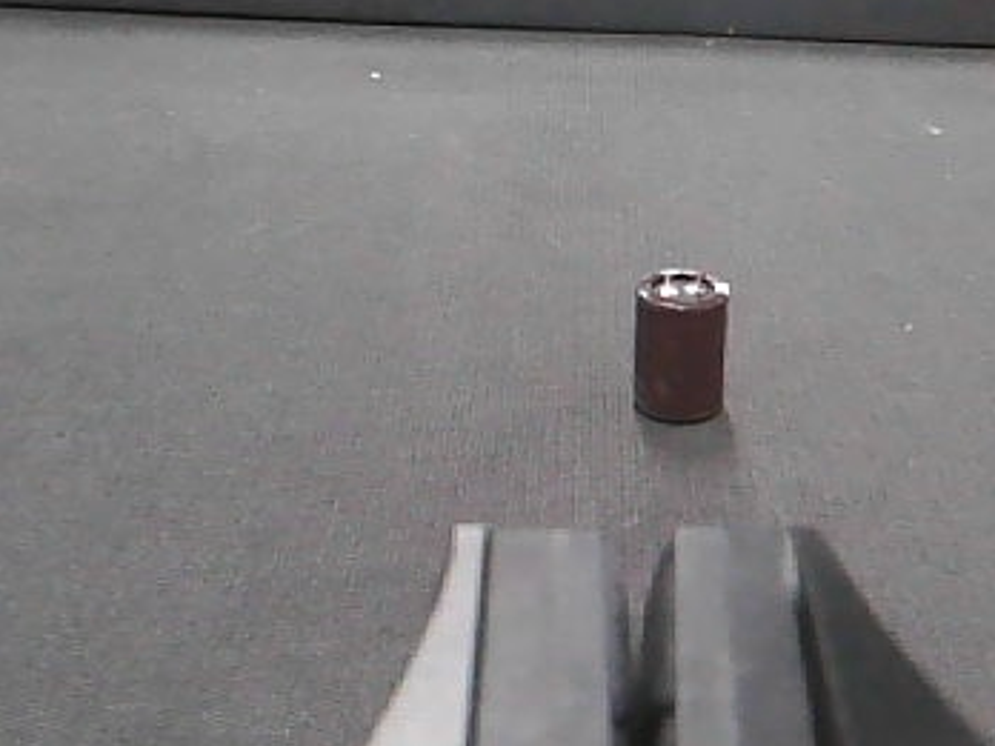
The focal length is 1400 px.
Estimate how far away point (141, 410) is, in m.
0.45
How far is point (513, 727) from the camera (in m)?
0.09
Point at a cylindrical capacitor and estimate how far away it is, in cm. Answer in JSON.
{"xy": [679, 378], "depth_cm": 44.3}
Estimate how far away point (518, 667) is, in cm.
9.3
